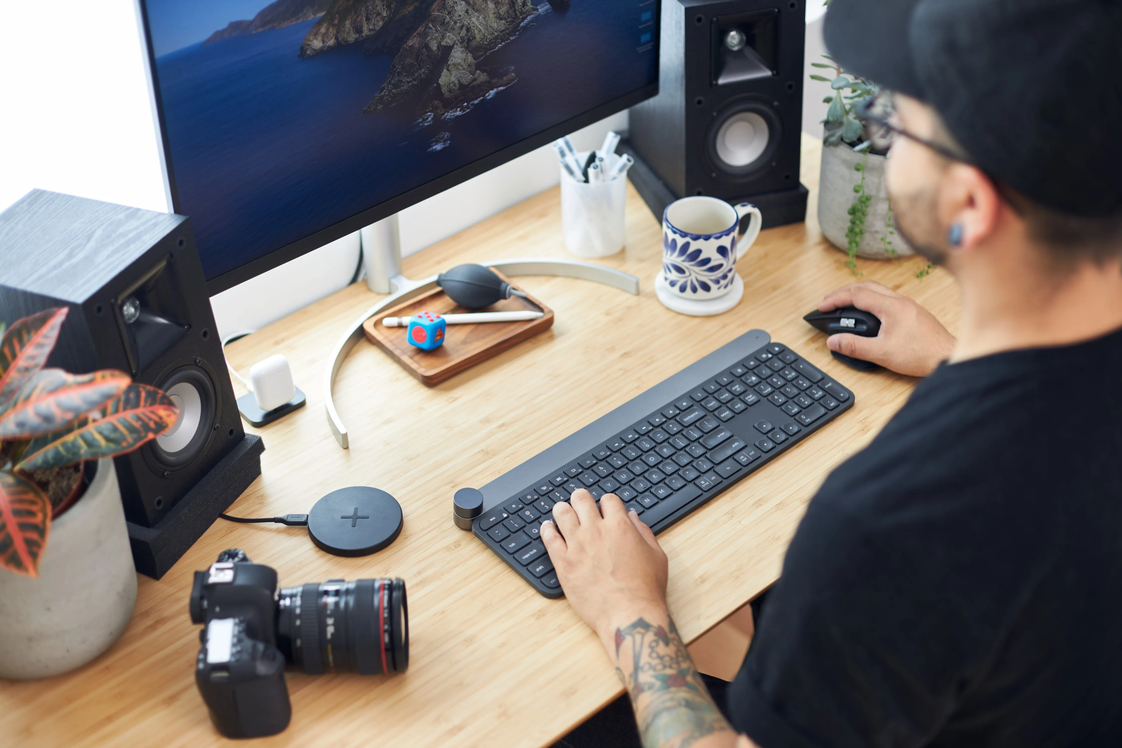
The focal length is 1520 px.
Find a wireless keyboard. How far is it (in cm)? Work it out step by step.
Location: (667, 447)
Edges: (478, 535), (821, 374)
Apparent span = √((821 - 478)² + (535 - 374)²) = 379 px
Physical span ≈ 36.6 cm
Depth = focal length · physical span / apparent span = 1520 · 36.6 / 379 = 146.8 cm
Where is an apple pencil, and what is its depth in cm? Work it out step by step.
Location: (470, 317)
Edges: (382, 322), (543, 314)
Apparent span = √((543 - 382)² + (322 - 314)²) = 161 px
Physical span ≈ 17.3 cm
Depth = focal length · physical span / apparent span = 1520 · 17.3 / 161 = 163.3 cm
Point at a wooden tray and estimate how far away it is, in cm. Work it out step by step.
Location: (457, 335)
Edges: (371, 342), (551, 320)
Apparent span = √((551 - 371)² + (342 - 320)²) = 181 px
Physical span ≈ 19.1 cm
Depth = focal length · physical span / apparent span = 1520 · 19.1 / 181 = 160.4 cm
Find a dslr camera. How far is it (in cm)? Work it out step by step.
Location: (287, 638)
Edges: (195, 661), (406, 614)
Apparent span = √((406 - 195)² + (661 - 614)²) = 216 px
Physical span ≈ 17.8 cm
Depth = focal length · physical span / apparent span = 1520 · 17.8 / 216 = 125.3 cm
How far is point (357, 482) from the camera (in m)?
1.453
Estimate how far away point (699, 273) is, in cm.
162.0
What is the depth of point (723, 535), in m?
1.387
